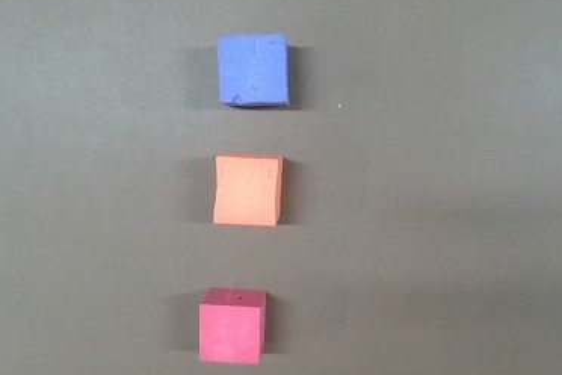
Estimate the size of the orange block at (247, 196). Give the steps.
Actual size ~ 6.4 cm
Edge pixels: (246, 225), (250, 157)
Size in pixels = sqrt((250 - 246)**2 + (225 - 157)**2) = 68 px
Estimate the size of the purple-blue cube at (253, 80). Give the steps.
Actual size ~ 6.2 cm
Edge pixels: (253, 35), (253, 106)
Size in pixels = 106 - 35 = 71 px
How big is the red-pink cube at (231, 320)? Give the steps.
Actual size ~ 7.5 cm
Edge pixels: (229, 361), (233, 289)
Size in pixels = sqrt((233 - 229)**2 + (361 - 289)**2) = 72 px
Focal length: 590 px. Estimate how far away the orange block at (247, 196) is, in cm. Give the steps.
Distance from the camera = focal length * actual size / size in pixels = 590 * 6.4 / 68 = 55.5 cm
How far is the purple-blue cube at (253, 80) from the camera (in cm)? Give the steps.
Distance from the camera = focal length * actual size / size in pixels = 590 * 6.2 / 71 = 51.5 cm
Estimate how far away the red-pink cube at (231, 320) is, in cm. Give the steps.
Distance from the camera = focal length * actual size / size in pixels = 590 * 7.5 / 72 = 61.5 cm
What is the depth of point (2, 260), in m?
0.62
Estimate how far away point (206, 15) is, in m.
0.57
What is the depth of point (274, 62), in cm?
52.5
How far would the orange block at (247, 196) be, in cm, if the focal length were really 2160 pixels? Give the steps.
Distance from the camera = focal length * actual size / size in pixels = 2160 * 6.4 / 68 = 203.3 cm
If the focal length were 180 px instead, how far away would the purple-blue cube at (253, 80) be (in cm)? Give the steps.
Distance from the camera = focal length * actual size / size in pixels = 180 * 6.2 / 71 = 15.7 cm
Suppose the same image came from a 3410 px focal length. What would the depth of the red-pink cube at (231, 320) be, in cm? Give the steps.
Distance from the camera = focal length * actual size / size in pixels = 3410 * 7.5 / 72 = 355.2 cm
